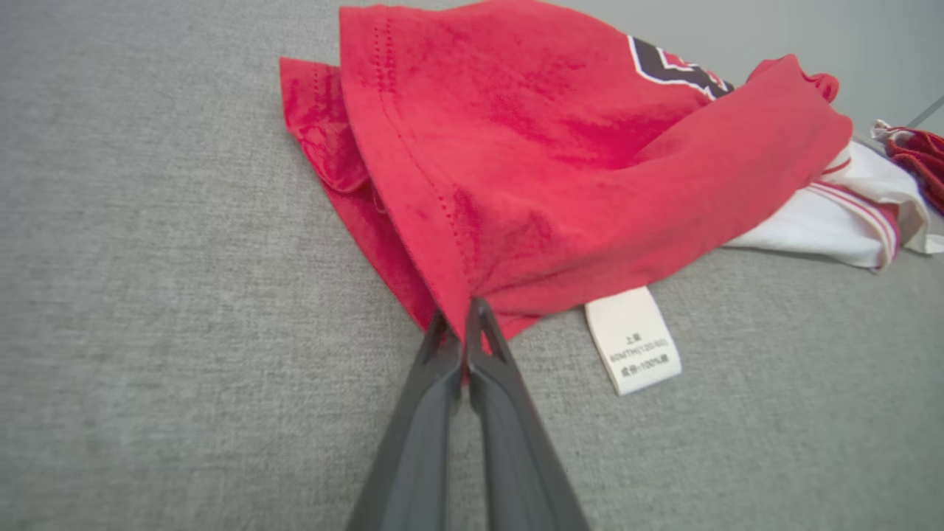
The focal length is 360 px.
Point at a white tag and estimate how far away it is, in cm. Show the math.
Position in the image: (634, 341)
Endpoints: (615, 295), (651, 384)
Size in pixels = √((651 − 615)² + (384 − 295)²) = 96 px
Actual size ≈ 3.2 cm
Depth = focal length × actual size ÷ size in pixels = 360 × 3.2 ÷ 96 = 12.0 cm
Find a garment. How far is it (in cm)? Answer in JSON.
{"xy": [542, 161], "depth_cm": 14.8}
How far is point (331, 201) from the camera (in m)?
0.121
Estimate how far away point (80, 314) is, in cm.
8.4
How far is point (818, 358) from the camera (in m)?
0.150
